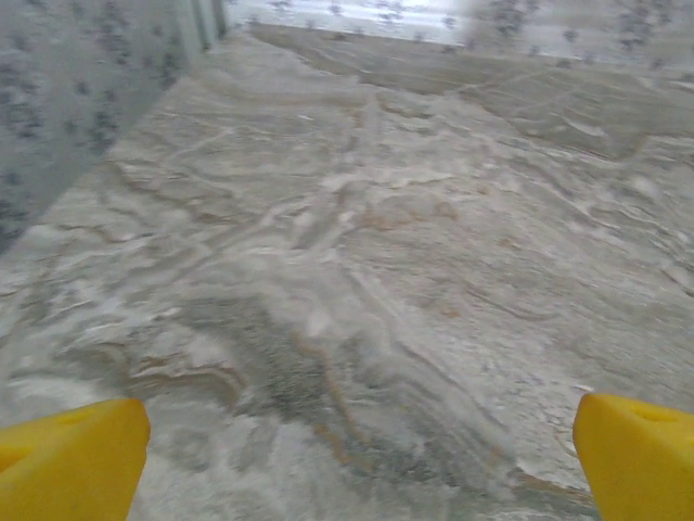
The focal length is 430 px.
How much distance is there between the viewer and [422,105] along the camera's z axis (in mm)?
341

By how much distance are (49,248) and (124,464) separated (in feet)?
0.660

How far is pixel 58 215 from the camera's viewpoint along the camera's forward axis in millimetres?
253

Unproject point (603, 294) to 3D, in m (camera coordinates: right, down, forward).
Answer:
(0.132, 0.018, 0.222)

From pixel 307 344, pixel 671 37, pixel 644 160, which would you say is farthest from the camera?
pixel 671 37

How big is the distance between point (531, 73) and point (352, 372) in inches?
13.04

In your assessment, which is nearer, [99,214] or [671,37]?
[99,214]

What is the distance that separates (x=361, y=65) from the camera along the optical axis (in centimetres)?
38.4

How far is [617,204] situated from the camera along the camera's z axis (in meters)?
0.268

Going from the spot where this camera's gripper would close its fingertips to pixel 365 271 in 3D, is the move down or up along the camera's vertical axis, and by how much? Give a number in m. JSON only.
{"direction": "up", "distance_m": 0.029}

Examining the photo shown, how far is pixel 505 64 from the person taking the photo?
391mm

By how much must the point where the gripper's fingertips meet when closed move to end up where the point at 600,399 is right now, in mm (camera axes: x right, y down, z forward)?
(48, -7, -8)

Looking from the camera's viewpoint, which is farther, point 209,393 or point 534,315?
point 534,315

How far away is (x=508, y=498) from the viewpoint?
159 millimetres

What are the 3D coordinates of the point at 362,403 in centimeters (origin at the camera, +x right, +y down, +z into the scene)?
(0.4, 6.1, 18.3)

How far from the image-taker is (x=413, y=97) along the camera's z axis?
34.9cm

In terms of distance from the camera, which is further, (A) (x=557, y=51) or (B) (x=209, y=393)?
(A) (x=557, y=51)

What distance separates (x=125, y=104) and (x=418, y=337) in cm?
33.7

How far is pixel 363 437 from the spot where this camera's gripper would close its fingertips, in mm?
89

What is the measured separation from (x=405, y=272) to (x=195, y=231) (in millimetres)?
123

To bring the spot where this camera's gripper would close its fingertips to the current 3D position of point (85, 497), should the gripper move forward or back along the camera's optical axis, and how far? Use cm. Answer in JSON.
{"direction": "back", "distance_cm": 1.9}

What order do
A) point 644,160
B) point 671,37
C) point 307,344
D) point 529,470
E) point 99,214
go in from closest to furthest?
point 529,470
point 307,344
point 99,214
point 644,160
point 671,37

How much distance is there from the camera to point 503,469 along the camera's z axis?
166mm

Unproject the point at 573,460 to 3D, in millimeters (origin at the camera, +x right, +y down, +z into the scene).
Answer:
(89, 80, 170)

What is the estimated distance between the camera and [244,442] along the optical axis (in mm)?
171

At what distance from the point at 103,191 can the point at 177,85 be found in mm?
136

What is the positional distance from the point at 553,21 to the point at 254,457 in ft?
1.443
